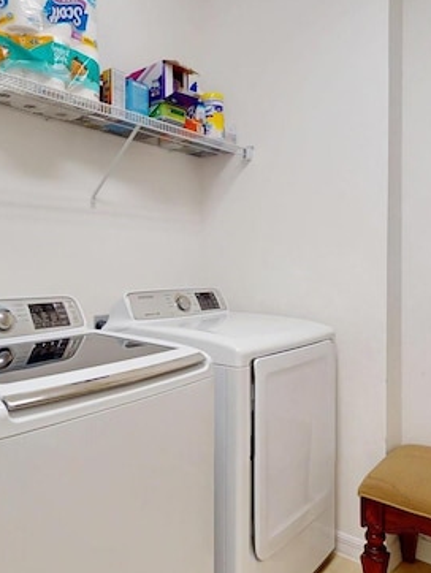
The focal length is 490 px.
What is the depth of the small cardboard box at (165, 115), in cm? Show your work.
Edges: (150, 107), (186, 117)
Actual size: about 14.9 cm
Apparent size = sqrt((186 - 150)^2 + (117 - 107)^2) = 37 px
Depth = focal length * actual size / apparent size = 490 * 14.9 / 37 = 197.3 cm
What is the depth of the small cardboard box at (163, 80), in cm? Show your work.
Edges: (128, 76), (197, 76)
Actual size: about 27.4 cm
Apparent size = 197 - 128 = 69 px
Depth = focal length * actual size / apparent size = 490 * 27.4 / 69 = 194.6 cm
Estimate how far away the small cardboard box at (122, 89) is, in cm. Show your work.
Edges: (100, 83), (149, 100)
Actual size: about 19.0 cm
Apparent size = sqrt((149 - 100)^2 + (100 - 83)^2) = 52 px
Depth = focal length * actual size / apparent size = 490 * 19.0 / 52 = 179.0 cm
